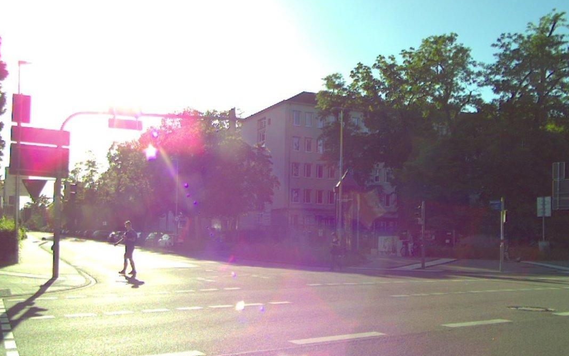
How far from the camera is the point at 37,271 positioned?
623 inches

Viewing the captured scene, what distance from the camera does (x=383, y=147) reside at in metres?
62.2

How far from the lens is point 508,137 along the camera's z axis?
138 feet

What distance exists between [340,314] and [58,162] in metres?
11.9

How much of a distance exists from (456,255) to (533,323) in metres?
27.0

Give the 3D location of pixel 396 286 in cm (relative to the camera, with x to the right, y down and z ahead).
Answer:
(278, 265, 1373)

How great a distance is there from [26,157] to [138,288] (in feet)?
23.9

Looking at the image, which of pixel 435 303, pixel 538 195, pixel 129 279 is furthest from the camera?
pixel 538 195

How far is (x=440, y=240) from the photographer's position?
4032 centimetres

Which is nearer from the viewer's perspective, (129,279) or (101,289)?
(101,289)

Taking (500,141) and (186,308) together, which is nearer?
(186,308)

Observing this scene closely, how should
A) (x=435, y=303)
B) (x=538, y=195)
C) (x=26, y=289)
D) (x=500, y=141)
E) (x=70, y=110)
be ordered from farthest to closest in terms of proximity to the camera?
(x=500, y=141)
(x=538, y=195)
(x=70, y=110)
(x=26, y=289)
(x=435, y=303)

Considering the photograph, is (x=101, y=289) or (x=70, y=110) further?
(x=70, y=110)

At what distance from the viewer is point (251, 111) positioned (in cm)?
7638

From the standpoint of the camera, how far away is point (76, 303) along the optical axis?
9.09m

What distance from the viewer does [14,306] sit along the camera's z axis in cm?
853

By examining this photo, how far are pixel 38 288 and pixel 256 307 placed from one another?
631cm

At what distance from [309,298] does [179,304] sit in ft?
9.05

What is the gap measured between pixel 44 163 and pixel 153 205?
60.6 m

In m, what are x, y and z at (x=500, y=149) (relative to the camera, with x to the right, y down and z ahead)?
(15.35, -1.87, 41.19)

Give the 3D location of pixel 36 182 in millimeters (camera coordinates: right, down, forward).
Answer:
(-8134, 107, 16333)

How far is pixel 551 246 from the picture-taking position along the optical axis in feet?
126

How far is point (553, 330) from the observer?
7877 mm
